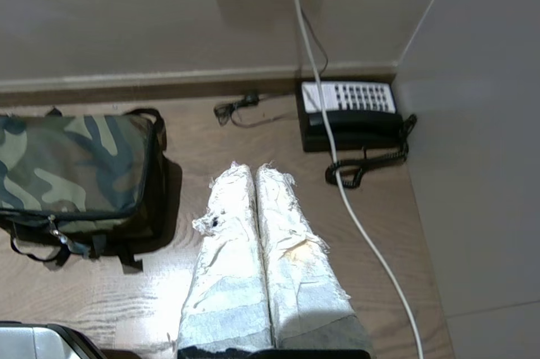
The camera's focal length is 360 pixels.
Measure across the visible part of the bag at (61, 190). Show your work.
Actual span ≈ 29.5 cm
Opposite edges: (61, 116), (61, 264)
Apparent span = 264 − 116 = 148 px
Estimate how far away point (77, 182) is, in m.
0.602
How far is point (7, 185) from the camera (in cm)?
59.9
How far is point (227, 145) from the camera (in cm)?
81.5
